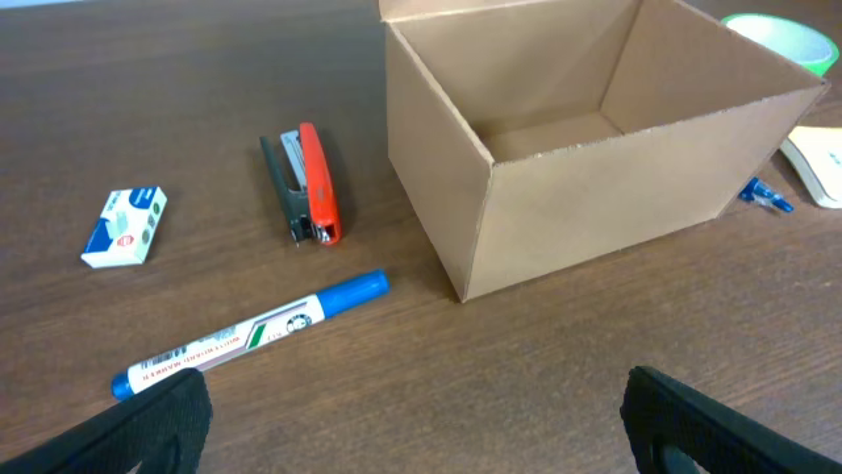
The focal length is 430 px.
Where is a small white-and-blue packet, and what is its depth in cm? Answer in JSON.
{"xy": [124, 227], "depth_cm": 25.1}
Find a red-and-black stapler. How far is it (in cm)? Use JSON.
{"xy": [307, 184], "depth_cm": 27.0}
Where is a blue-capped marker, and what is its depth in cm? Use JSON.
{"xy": [249, 333], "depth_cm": 21.3}
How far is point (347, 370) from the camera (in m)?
0.217
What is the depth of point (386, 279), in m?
0.238
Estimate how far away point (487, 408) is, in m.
0.208
